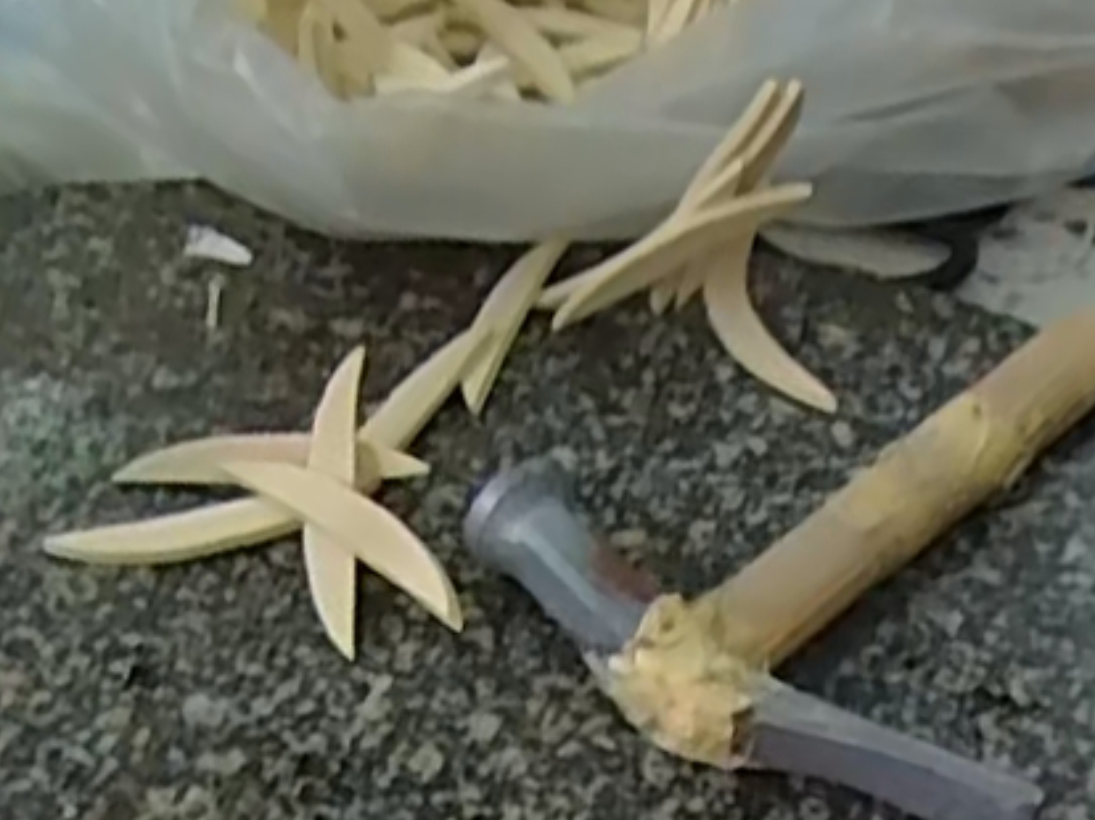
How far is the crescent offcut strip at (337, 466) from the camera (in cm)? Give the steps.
Edges: (356, 347), (344, 658)
Real size: about 7.6 cm
Size in the image = sqrt((356 - 344)^2 + (658 - 347)^2) = 311 px
Focal length: about 1570 px
Distance = focal length * real size / size in the image = 1570 * 7.6 / 311 = 38.4 cm
